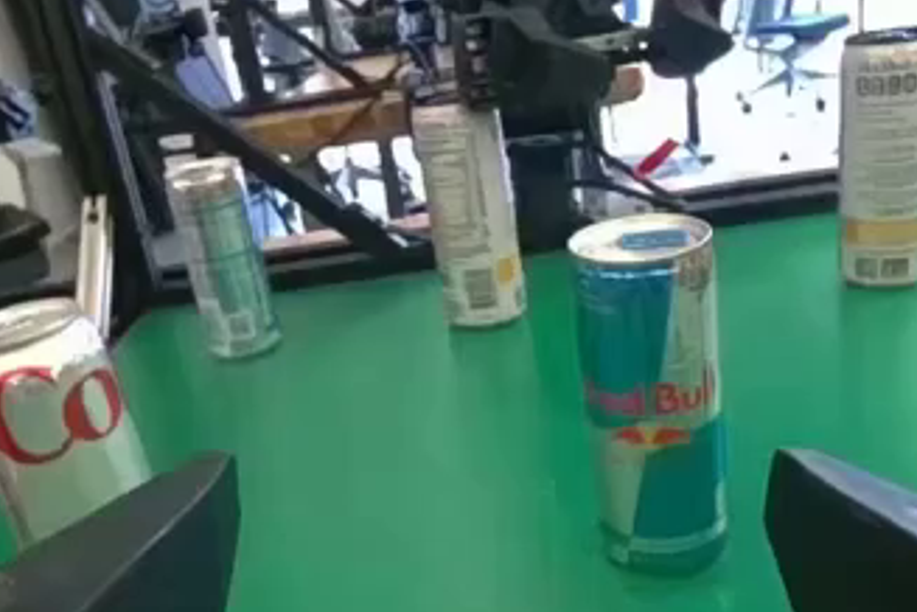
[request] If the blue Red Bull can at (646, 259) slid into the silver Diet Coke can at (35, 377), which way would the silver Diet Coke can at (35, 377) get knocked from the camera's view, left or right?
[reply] Left.
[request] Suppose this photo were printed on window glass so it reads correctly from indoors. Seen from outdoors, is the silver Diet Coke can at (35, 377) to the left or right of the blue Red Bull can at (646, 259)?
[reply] Right.
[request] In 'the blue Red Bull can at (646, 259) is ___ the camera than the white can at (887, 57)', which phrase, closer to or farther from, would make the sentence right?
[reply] Closer to.
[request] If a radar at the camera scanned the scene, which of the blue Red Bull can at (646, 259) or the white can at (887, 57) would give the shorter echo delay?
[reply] The blue Red Bull can.
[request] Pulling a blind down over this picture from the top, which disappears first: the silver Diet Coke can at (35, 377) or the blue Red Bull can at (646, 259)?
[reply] The blue Red Bull can.
